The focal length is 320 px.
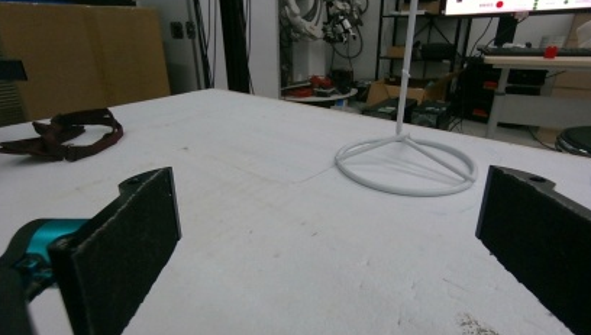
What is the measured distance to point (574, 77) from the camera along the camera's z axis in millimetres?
1651

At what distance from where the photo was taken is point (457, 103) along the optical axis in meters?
2.678

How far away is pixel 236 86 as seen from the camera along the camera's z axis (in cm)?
152.1

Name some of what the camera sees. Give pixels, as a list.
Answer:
- bow tie [64,138]

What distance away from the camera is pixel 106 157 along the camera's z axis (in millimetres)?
359

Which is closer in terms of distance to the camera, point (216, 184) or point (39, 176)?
point (216, 184)

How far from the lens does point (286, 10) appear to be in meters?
2.740

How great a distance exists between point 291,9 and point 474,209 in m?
2.864

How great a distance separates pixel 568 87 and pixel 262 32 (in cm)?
199.2

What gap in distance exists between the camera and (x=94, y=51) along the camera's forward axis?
172.0 cm

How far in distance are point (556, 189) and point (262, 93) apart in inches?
99.97

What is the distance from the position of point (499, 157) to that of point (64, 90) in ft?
6.652

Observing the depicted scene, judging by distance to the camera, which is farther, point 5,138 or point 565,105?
point 565,105

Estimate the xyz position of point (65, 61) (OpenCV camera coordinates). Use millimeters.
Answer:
(-1215, -560, 1647)

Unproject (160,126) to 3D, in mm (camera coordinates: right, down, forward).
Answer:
(-198, -60, 460)

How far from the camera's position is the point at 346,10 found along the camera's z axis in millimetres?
3021

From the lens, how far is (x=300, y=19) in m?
2.821

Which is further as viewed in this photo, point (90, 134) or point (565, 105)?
point (565, 105)
